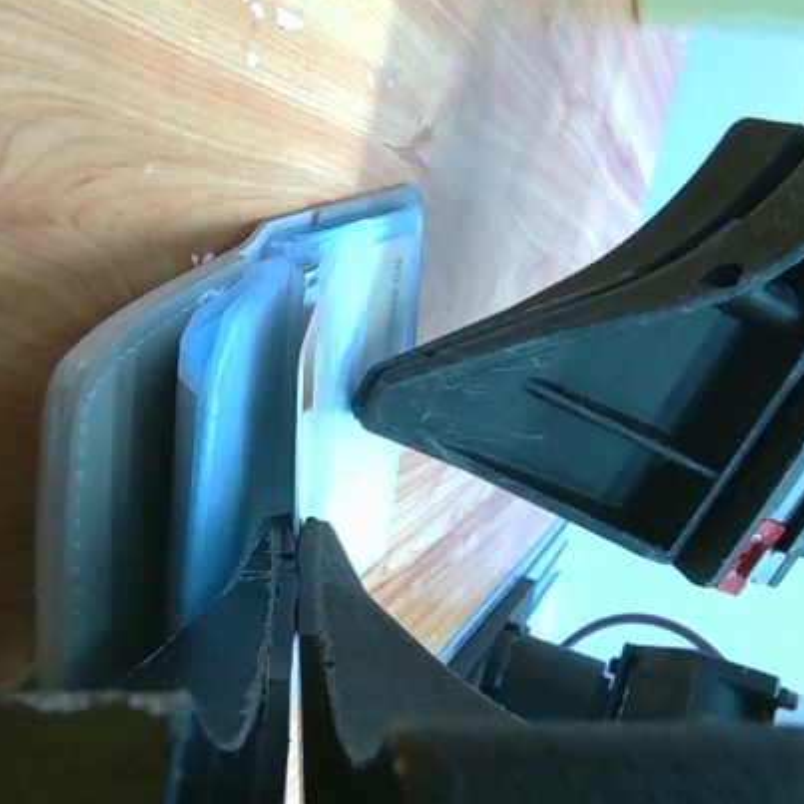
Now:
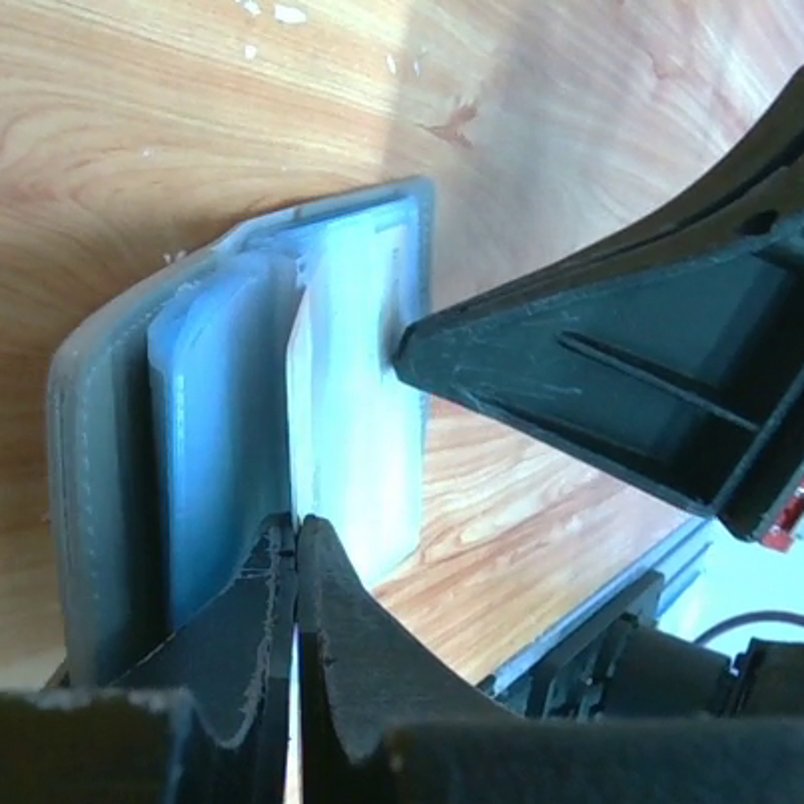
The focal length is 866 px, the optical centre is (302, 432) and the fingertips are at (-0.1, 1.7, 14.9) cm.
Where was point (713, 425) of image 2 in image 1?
[668, 471]
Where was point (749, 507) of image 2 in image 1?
[706, 553]
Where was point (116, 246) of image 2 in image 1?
[113, 278]
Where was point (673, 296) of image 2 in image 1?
[637, 344]
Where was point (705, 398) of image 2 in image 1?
[665, 444]
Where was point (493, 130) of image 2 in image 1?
[444, 153]
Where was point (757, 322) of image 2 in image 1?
[709, 370]
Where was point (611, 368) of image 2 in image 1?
[575, 414]
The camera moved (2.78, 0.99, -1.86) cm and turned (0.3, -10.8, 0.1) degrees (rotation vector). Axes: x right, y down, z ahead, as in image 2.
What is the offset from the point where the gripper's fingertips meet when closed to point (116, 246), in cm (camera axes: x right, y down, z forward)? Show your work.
In image 1: (113, 278)
Lens distortion: small
Without the rotation = (113, 278) rotated by (-0.3, 10.8, -0.1) degrees = (279, 286)
Parallax in x = 279 - 116 = 163 px
Pixels from centre = 279 - 302 = -23 px
Depth = (focal length · move right - pixels from centre · move ahead) / parallax = (866 · 2.78 - (-23) · (-1.86)) / 163 = (2407.48 - 42.78) / 163 = 2364.7 / 163 = 14.5 cm
Right of the camera = (x - centre x) · depth / focal length = (116 - 302) · 14.5 / 866 = -3.1 cm
Down from the camera = (y - centre y) · depth / focal length = (246 - 432) · 14.5 / 866 = -3.1 cm
From the fingertips = (right, down, depth) - fingertips = (-3.1, -3.1, 14.5) - (-0.1, 1.7, 14.9) = (-3.0, -4.8, -0.4) cm
Would closing now pinch that exact spot? no
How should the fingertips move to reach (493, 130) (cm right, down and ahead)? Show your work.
In image 1: (444, 153)
Lens distortion: small
Without the rotation = (444, 153) rotated by (-0.3, 10.8, -0.1) degrees = (618, 144)
Parallax in x = 618 - 493 = 125 px
Pixels from centre = 618 - 302 = 316 px
Depth = (focal length · move right - pixels from centre · move ahead) / parallax = (866 · 2.78 - 316 · (-1.86)) / 125 = (2407.48 - (-587.76)) / 125 = 2995.24 / 125 = 24.0 cm
Right of the camera = (x - centre x) · depth / focal length = (493 - 302) · 24.0 / 866 = 5.3 cm
Down from the camera = (y - centre y) · depth / focal length = (130 - 432) · 24.0 / 866 = -8.4 cm
From the fingertips = (right, down, depth) - fingertips = (5.3, -8.4, 24.0) - (-0.1, 1.7, 14.9) = (5.4, -10.1, 9.1) cm
Would closing now pinch that exact spot? no
